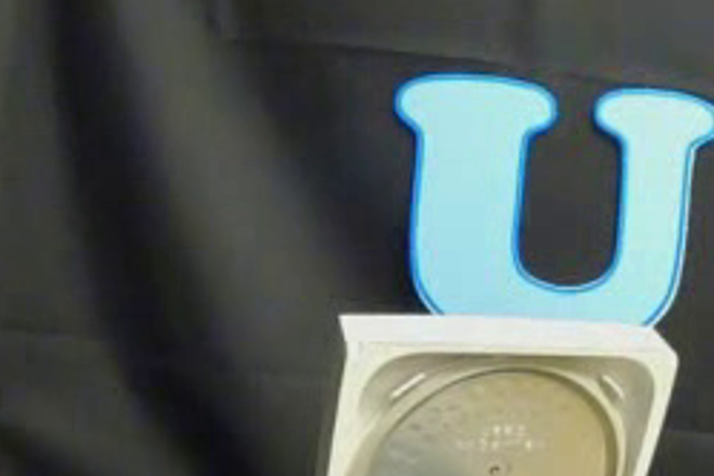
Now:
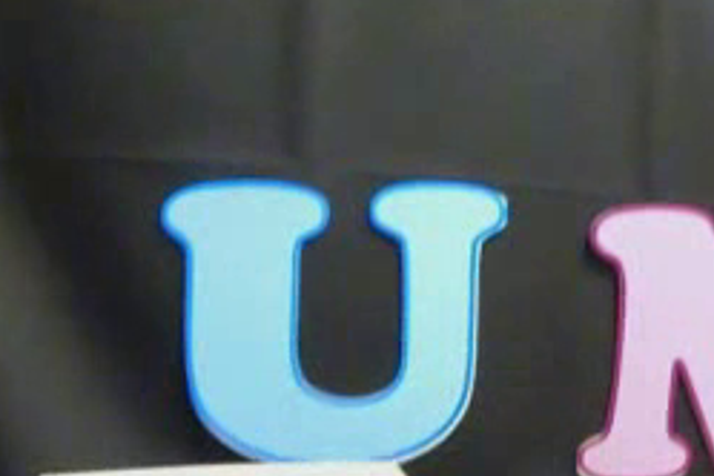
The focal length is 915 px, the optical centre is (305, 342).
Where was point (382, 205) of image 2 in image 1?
[606, 107]
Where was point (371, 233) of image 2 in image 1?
[594, 132]
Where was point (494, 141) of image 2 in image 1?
[709, 58]
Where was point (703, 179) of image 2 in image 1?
out of view
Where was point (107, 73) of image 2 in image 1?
out of view
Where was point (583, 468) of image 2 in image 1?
out of view
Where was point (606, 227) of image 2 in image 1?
out of view
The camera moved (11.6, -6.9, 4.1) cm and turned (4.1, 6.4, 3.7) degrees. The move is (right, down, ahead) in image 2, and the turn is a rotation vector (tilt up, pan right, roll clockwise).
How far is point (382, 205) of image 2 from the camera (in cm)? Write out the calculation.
In image 1: (606, 107)
Lens distortion: too large to triangulate
Estimated depth: about 85.5 cm
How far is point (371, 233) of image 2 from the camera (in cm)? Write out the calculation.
In image 1: (594, 132)
Lens distortion: too large to triangulate
Estimated depth: about 85.8 cm
